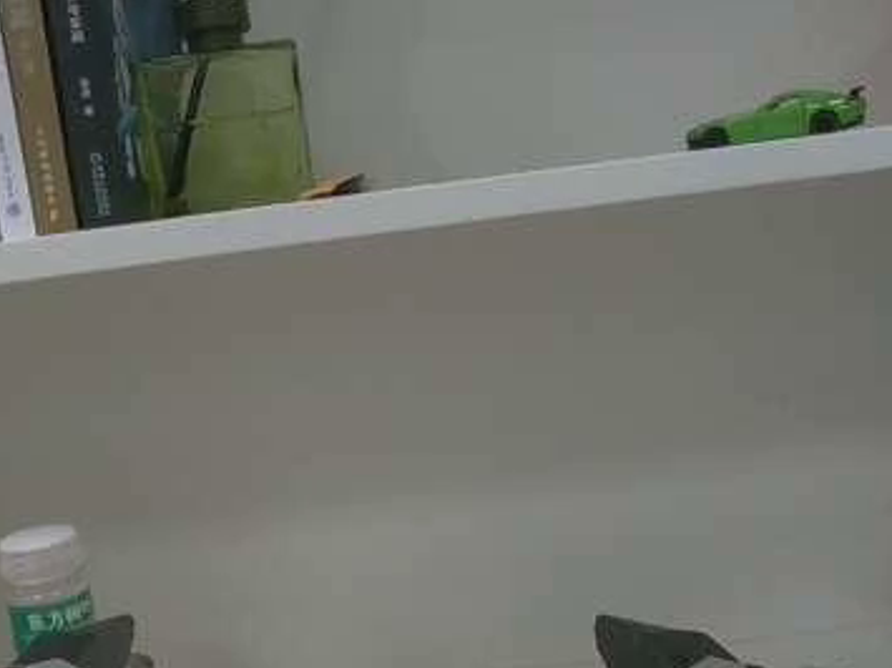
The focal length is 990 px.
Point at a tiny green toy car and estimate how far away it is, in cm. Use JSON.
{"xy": [805, 111], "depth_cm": 47.1}
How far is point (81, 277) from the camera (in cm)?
66.8
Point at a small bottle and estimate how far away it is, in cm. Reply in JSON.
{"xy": [41, 558], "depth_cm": 47.4}
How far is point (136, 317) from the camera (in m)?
0.67
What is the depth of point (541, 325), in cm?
67.7
